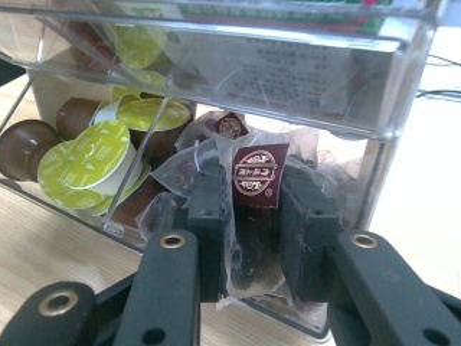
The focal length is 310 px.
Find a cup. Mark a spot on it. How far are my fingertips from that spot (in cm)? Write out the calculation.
Where the fingertips would meet: pixel (247, 190), depth ≈ 11.2 cm
Cup: pixel (29, 139), depth ≈ 23.6 cm
Ahead = object depth - fingertip depth = 23.6 - 11.2 = 12.4 cm
Right of the fingertips ≈ -15.5 cm
Down from the fingertips ≈ -3.2 cm
Distance = √(ahead² + right² + down²) = √(12.4² + (-15.5)² + (-3.2)²) = 20.1 cm
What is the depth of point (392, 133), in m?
0.133
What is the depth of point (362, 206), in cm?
14.2
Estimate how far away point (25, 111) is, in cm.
24.8
